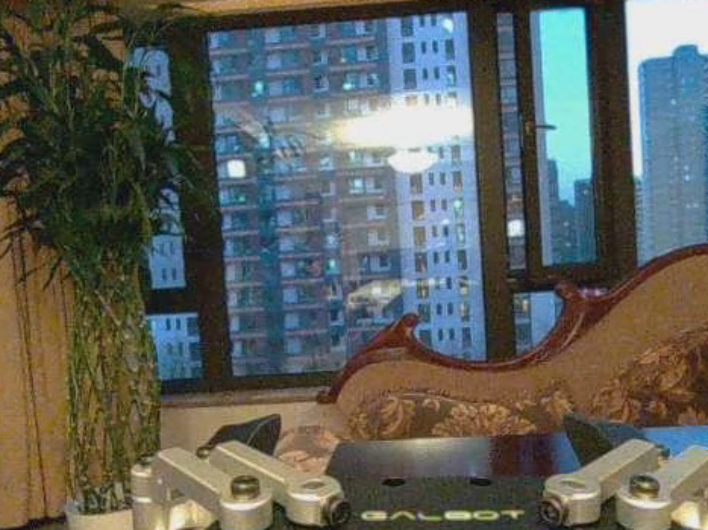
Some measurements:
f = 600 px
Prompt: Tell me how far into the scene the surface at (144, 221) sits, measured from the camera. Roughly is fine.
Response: roughly 188 cm

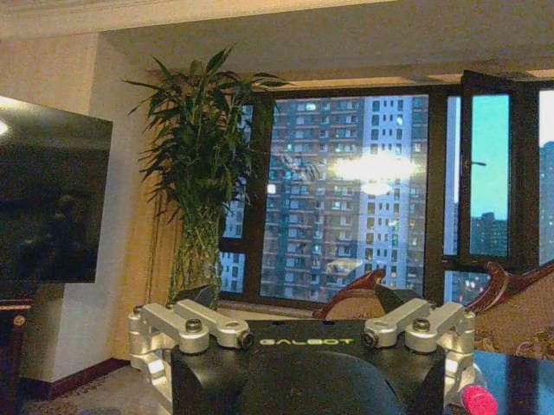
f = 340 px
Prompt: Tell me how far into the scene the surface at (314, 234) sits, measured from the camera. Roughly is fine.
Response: roughly 266 cm

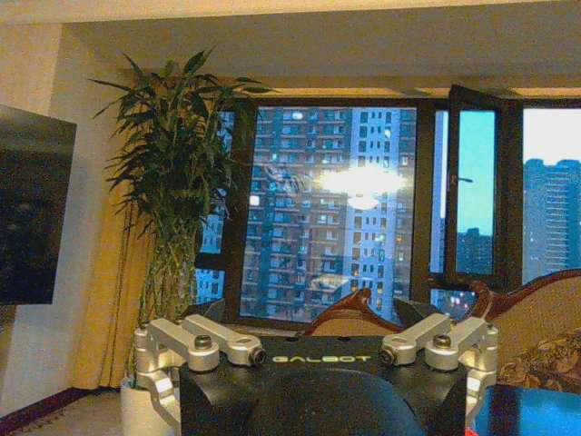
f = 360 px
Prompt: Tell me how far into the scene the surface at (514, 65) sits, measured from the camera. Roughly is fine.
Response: roughly 207 cm

